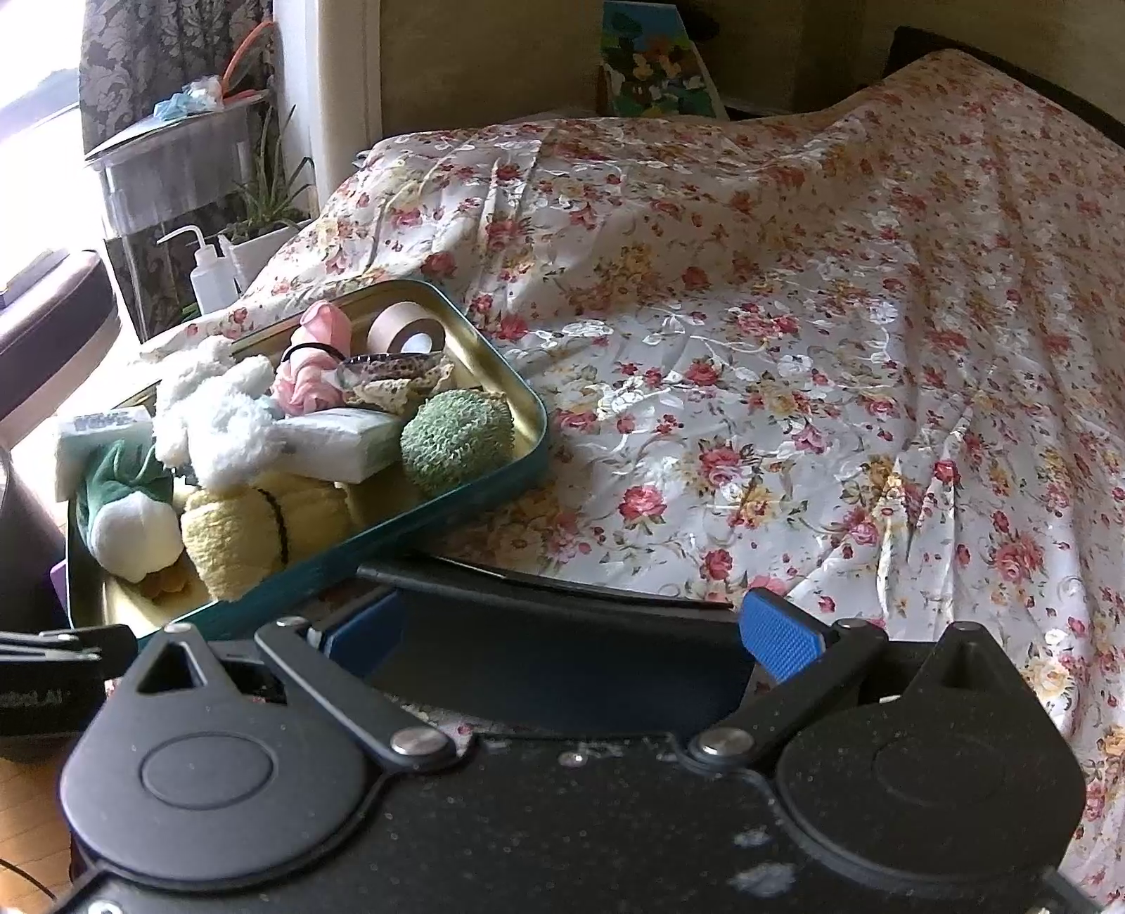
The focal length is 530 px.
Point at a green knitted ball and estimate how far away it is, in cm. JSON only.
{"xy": [456, 436], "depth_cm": 25.0}
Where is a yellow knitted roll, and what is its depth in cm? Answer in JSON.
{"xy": [238, 534], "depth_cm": 18.8}
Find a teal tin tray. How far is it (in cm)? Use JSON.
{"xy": [524, 450], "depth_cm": 28.2}
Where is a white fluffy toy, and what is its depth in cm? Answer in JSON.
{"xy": [216, 422], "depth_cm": 20.1}
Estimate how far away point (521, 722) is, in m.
0.205
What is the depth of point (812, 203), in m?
0.476
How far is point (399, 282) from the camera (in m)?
0.357
